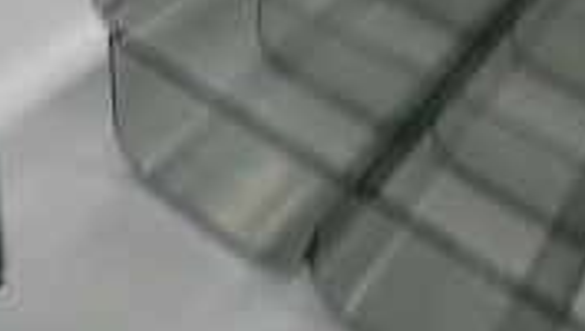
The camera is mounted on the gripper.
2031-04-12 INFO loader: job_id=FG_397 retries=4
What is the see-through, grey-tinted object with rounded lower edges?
It looks like a clear plastic tray or container divided into compartments.
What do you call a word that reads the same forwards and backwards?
A palindrome
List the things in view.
A clear divided container, a pale surface
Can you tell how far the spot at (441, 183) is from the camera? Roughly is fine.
21 centimetres
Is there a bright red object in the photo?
No, there isn't.
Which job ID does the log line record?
The log line records the job ID FG_397.
